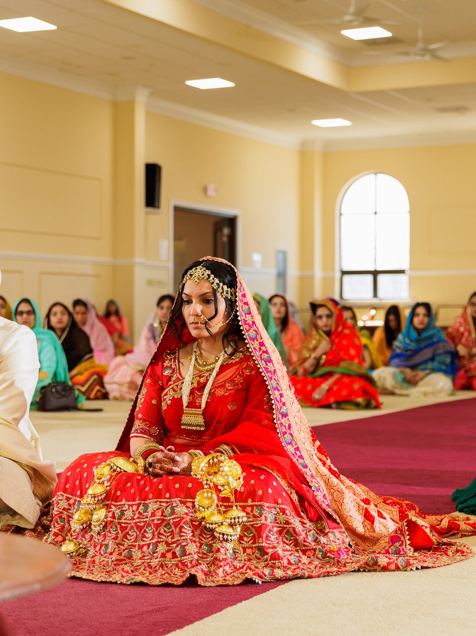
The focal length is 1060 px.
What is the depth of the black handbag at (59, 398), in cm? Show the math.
Edge pixels: (38, 399), (77, 398)
True span ≈ 30.5 cm
Span in the image = √((77 − 38)² + (399 − 398)²) = 39 px
Distance = focal length × true span ÷ span in the image = 1060 × 30.5 ÷ 39 = 829.0 cm
